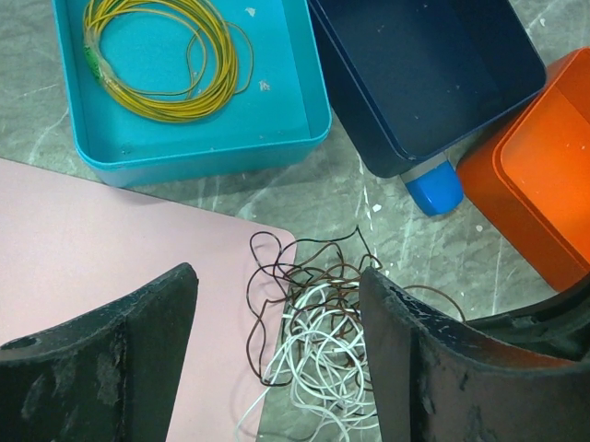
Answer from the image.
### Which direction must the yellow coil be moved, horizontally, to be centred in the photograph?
Right.

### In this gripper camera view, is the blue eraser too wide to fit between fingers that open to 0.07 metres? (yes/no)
No.

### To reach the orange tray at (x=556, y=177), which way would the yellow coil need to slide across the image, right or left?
Right.

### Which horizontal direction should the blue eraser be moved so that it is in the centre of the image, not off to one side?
Left.

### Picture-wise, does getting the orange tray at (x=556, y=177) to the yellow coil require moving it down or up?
Up.

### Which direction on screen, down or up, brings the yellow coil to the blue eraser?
Down.

